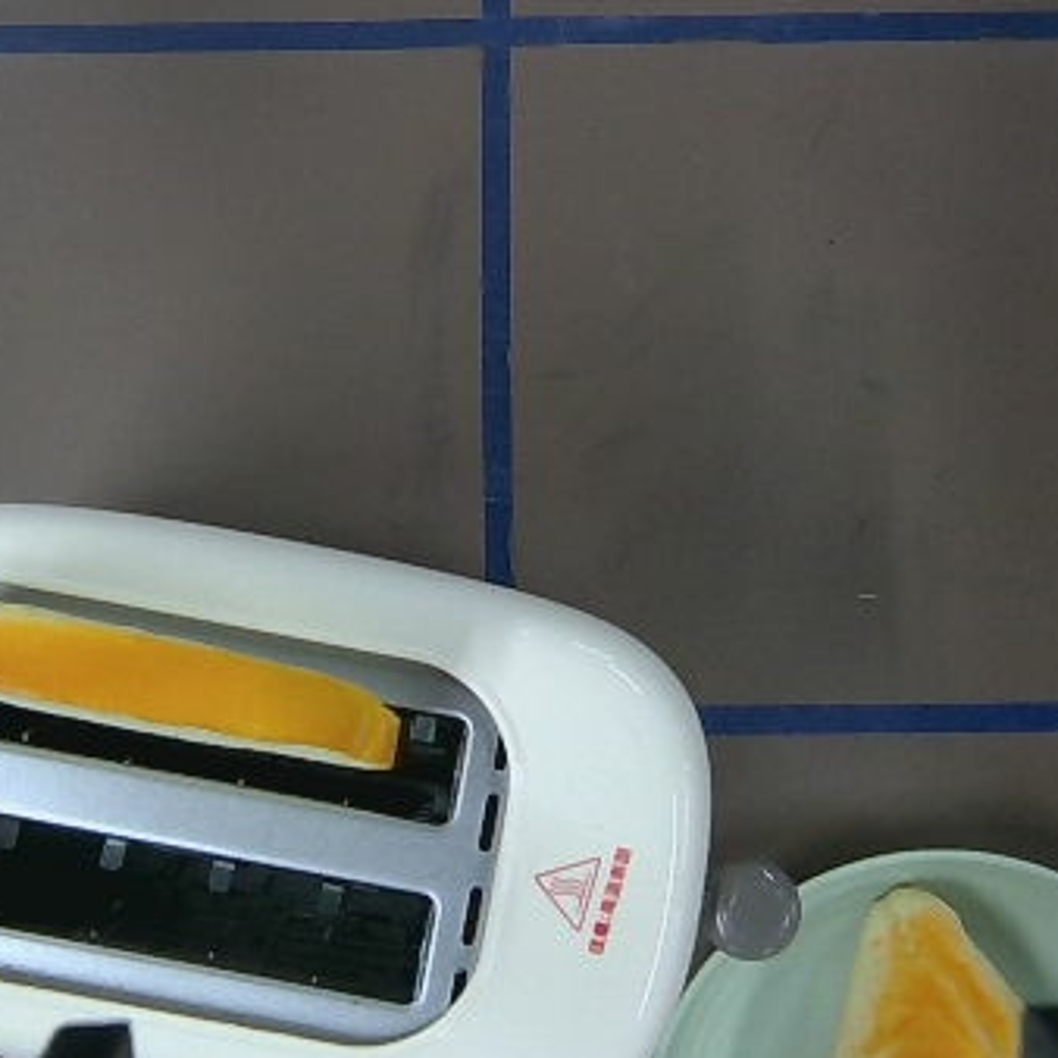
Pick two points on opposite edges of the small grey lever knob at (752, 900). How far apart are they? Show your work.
True size ≈ 2.3 cm
Opposite edges: (752, 862), (752, 959)
Apparent size = 959 - 862 = 97 px
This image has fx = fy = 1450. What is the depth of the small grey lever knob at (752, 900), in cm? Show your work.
Distance from the camera = focal length × true size / apparent size = 1450 × 2.3 / 97 = 34.4 cm
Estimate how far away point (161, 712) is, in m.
0.27
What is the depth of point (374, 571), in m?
0.35
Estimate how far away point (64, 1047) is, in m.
0.14
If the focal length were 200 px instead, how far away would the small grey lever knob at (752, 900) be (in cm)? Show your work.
Distance from the camera = focal length × true size / apparent size = 200 × 2.3 / 97 = 4.7 cm
